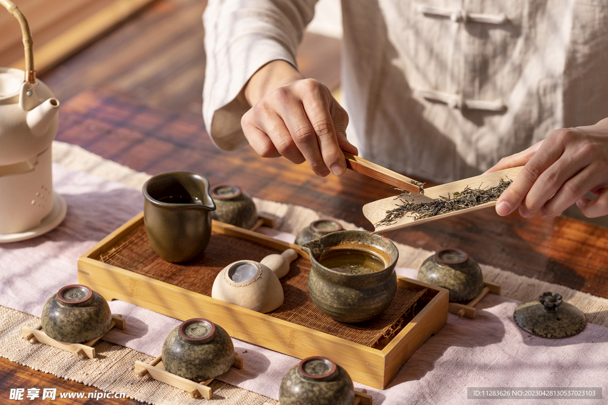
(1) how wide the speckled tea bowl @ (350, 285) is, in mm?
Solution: ~90mm.
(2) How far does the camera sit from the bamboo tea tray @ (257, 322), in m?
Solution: ~0.89m.
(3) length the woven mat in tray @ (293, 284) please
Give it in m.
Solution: ~0.31m.
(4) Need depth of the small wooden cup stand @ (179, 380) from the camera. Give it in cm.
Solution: ~84cm.
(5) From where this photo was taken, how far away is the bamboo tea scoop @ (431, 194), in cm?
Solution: ~91cm.
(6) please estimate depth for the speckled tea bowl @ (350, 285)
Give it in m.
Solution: ~0.86m.
